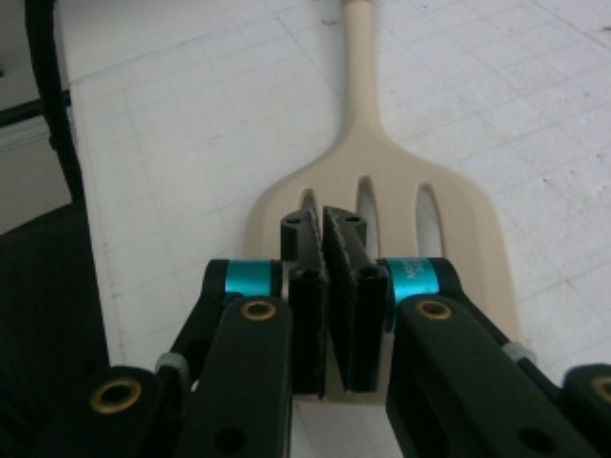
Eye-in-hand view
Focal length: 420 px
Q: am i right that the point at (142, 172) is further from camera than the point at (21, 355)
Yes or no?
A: No
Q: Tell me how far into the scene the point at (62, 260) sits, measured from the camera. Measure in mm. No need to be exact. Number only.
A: 254
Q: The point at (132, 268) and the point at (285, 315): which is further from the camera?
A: point at (132, 268)
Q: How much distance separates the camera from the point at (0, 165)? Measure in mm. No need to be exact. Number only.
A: 1078
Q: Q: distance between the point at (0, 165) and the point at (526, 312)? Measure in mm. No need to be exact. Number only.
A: 1324
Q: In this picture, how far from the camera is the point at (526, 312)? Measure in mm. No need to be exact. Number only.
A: 136
